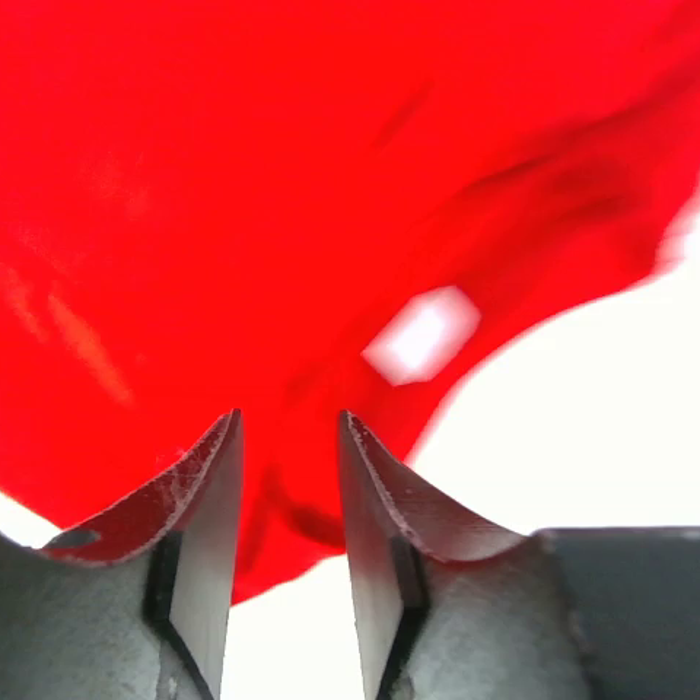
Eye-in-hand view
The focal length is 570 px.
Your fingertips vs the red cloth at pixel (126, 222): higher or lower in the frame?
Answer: Lower.
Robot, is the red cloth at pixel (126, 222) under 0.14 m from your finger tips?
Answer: Yes.
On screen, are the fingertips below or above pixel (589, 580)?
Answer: Above.
